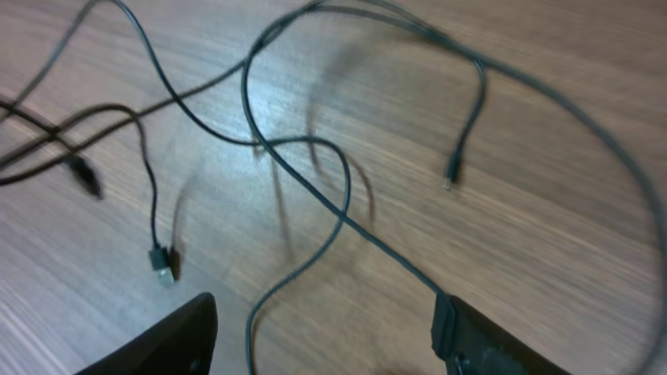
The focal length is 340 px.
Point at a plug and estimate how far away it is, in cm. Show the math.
Location: (158, 254)
Edges: (157, 245), (166, 285)
Size in pixels = √((166 − 157)² + (285 − 245)²) = 41 px
Real size ≈ 3.3 cm
Distance = focal length × real size ÷ size in pixels = 340 × 3.3 ÷ 41 = 27.4 cm
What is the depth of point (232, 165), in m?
0.268
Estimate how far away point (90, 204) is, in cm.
30.2
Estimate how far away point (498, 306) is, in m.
0.203
